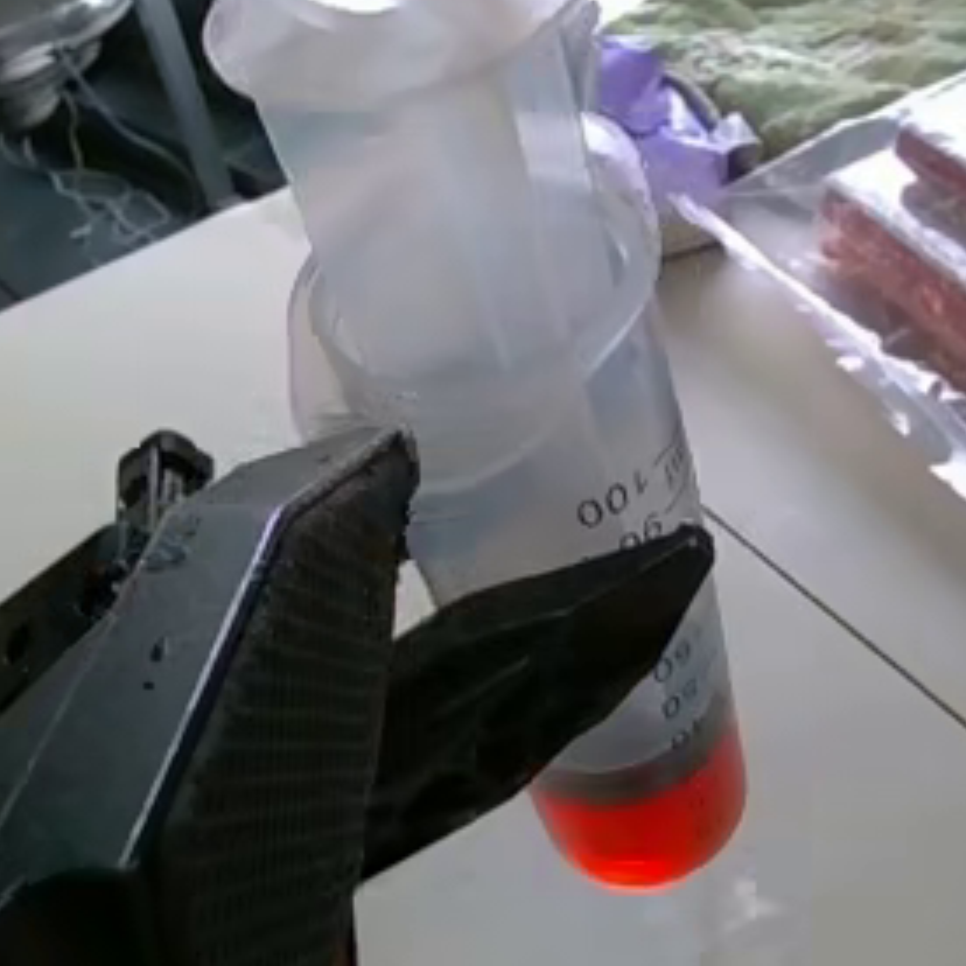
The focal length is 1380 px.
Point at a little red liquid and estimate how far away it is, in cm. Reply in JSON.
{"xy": [649, 838], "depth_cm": 20.2}
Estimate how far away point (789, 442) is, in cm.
46.8
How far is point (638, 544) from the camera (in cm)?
15.7
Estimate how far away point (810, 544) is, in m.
0.431
